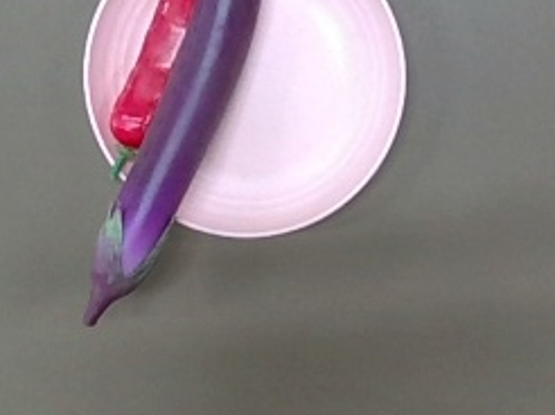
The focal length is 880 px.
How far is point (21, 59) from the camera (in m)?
0.56
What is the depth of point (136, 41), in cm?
54.3
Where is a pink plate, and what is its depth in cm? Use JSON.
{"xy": [314, 116], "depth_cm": 54.9}
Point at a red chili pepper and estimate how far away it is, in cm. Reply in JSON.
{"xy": [143, 89], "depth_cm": 53.1}
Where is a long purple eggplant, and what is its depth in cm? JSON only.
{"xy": [228, 3], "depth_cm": 50.8}
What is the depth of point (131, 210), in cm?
50.3
